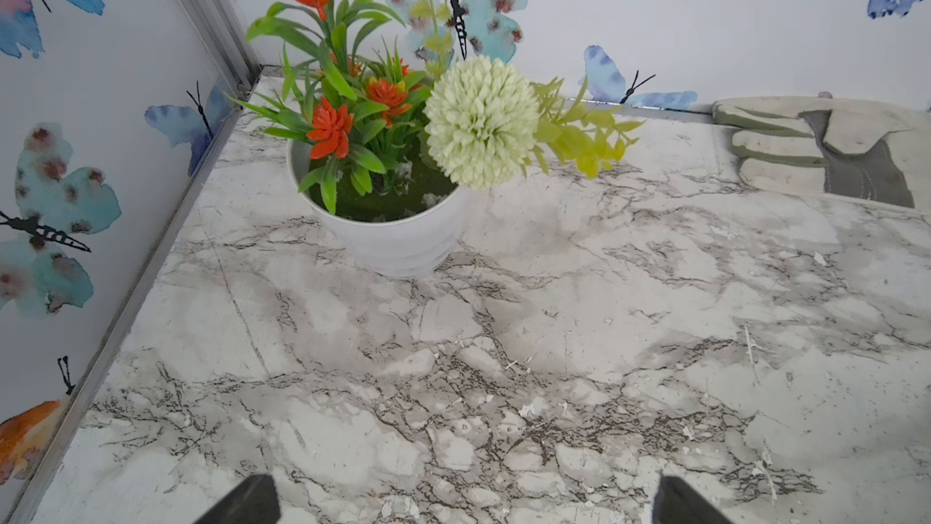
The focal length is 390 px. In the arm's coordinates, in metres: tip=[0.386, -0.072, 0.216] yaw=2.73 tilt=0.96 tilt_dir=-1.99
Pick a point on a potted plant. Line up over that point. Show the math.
Potted plant: at (404, 137)
Spot straight below the gripper: (453, 494)
Error right in the picture ≈ -0.032 m
Error up in the picture ≈ 0.175 m
Picture right, in the arm's axes = (cos(yaw), sin(yaw)) = (cos(2.73), sin(2.73)) = (-0.916, 0.400)
Picture up, in the arm's axes = (-sin(yaw), cos(yaw)) = (-0.400, -0.916)
Move = error right · picture right + error up · picture up = -0.032 · (-0.916, 0.400) + 0.175 · (-0.400, -0.916) = (-0.041, -0.173) m
Goal = tip + move = (0.386, -0.072) + (-0.041, -0.173) = (0.345, -0.245) m
Distance to move = √((-0.041)² + (-0.173)²) = 0.178 m
Lined up before moving (within 0.02 m)? 0.178 ≥ 0.02, so no
